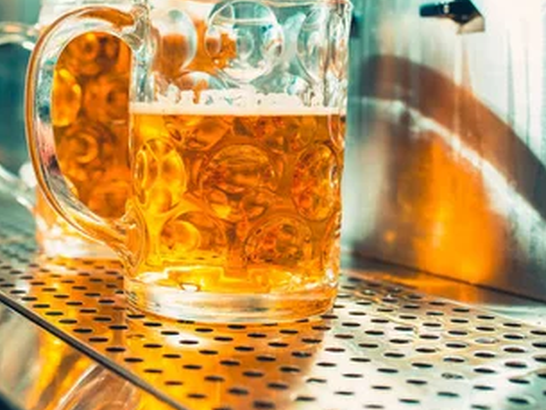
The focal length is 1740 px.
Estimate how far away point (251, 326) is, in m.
0.792
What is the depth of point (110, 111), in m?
0.947
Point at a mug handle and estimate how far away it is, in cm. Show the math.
Location: (45, 126)
Opposite edges: (67, 221), (81, 8)
Span in the image = sqrt((81 - 67)^2 + (221 - 8)^2) = 213 px
Actual span ≈ 10.2 cm
Depth = focal length * actual span / span in the image = 1740 * 10.2 / 213 = 83.3 cm
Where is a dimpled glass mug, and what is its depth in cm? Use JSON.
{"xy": [222, 108], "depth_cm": 78.6}
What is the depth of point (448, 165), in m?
0.944
